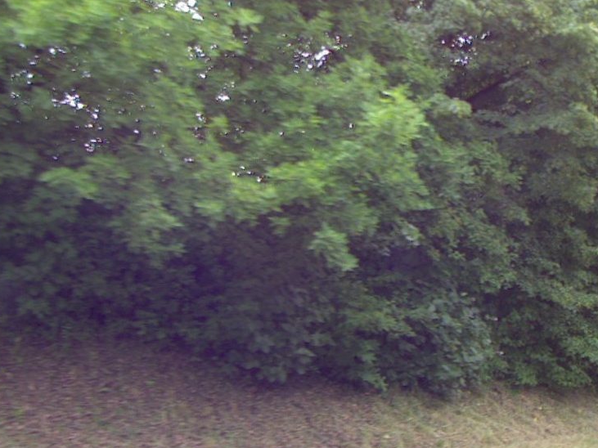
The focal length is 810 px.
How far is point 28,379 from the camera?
712 cm

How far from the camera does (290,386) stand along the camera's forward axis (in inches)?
362

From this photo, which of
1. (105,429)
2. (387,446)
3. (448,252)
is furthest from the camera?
(448,252)

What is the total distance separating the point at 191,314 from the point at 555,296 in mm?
5162

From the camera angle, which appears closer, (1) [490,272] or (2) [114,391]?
(2) [114,391]

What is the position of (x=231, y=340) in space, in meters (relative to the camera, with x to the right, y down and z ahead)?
(-0.76, 1.26, 9.08)

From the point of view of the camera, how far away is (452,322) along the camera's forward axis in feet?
32.3

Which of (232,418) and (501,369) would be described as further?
(501,369)

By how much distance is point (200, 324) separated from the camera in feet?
28.6

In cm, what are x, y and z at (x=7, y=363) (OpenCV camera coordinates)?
(-276, 125, 725)

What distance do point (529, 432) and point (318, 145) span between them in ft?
17.2

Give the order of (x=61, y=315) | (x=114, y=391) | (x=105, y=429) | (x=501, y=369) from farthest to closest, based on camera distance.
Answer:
(x=501, y=369), (x=61, y=315), (x=114, y=391), (x=105, y=429)

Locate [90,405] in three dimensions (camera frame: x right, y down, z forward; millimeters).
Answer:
(-1931, 1617, 7212)

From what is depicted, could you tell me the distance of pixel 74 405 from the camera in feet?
23.5

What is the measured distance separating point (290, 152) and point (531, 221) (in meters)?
6.03

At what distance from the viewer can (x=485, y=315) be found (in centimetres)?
1191

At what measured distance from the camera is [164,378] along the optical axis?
8.17 metres

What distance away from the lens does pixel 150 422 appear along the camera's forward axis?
24.4 feet

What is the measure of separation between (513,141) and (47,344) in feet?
19.7

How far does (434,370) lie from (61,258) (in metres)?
5.01

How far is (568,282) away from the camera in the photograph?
12022mm

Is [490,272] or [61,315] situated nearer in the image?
[61,315]

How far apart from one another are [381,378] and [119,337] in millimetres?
3417
